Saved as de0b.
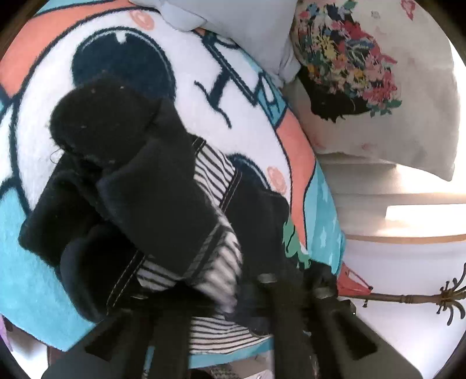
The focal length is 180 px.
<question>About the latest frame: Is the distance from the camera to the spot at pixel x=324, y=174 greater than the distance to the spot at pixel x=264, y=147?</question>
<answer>Yes</answer>
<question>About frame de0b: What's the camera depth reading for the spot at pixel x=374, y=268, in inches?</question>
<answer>Depth: 30.8 in.</answer>
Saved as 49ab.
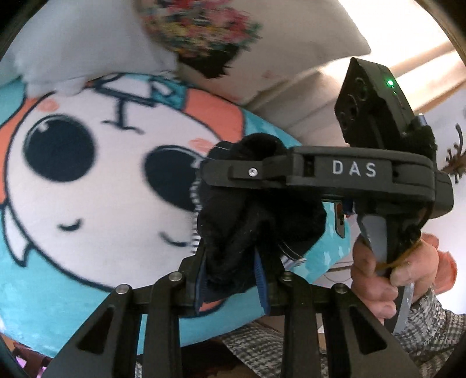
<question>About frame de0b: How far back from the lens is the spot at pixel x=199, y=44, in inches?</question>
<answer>About 5.4 in from the camera.</answer>
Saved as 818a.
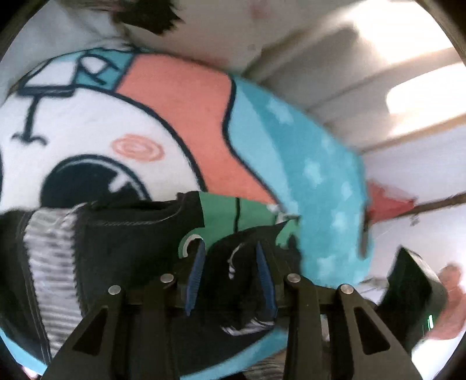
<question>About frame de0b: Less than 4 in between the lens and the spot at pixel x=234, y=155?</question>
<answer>No</answer>
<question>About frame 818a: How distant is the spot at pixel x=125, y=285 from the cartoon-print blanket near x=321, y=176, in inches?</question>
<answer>Around 12.5 in.</answer>
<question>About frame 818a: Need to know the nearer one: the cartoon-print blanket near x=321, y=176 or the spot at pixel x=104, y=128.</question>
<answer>The closer one is the spot at pixel x=104, y=128.</answer>
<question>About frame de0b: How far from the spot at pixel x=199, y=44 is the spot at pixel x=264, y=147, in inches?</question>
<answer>About 5.6 in.</answer>
